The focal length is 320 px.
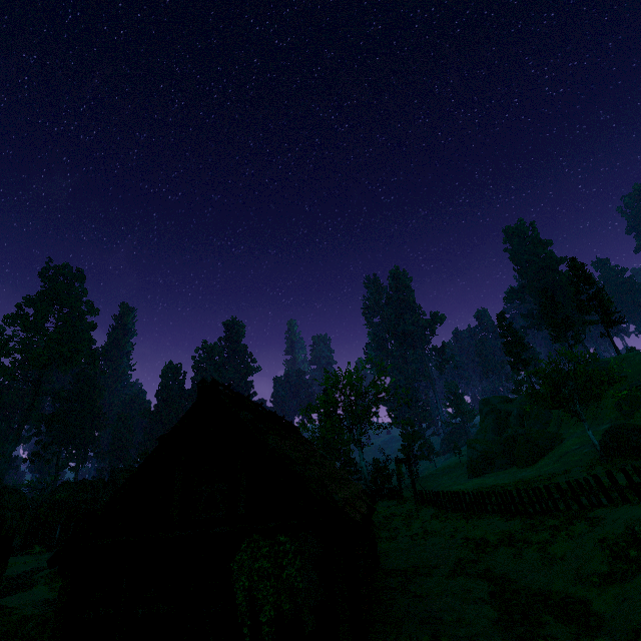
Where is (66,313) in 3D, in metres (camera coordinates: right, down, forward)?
(-57.14, -1.47, 72.12)

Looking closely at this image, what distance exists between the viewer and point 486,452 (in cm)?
4553

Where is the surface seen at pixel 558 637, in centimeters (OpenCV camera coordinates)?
(665, 886, 896)

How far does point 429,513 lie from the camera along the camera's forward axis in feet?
78.7

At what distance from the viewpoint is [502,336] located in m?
64.5

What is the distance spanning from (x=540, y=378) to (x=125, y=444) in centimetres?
8837

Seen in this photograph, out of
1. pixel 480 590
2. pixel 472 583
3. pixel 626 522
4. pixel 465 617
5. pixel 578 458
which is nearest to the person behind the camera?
pixel 465 617

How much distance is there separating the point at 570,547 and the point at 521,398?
52.3 m

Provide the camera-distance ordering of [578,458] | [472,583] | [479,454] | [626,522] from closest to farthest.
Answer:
[626,522] → [472,583] → [578,458] → [479,454]

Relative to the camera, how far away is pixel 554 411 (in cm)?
4806

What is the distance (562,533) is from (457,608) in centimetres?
586

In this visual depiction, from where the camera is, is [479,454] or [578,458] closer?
[578,458]

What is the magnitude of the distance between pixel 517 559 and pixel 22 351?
3284 inches

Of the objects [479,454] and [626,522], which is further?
[479,454]

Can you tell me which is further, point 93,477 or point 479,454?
point 93,477

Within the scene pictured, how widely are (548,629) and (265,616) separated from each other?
8376 mm

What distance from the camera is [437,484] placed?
47156 mm

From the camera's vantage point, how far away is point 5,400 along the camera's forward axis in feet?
253

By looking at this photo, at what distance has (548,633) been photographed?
9023 mm

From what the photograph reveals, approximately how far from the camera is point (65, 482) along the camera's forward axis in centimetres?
3769

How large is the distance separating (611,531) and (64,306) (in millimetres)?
91830

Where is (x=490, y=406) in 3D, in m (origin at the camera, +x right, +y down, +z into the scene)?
(33.02, 16.66, 62.34)

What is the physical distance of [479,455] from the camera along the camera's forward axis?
4603 cm
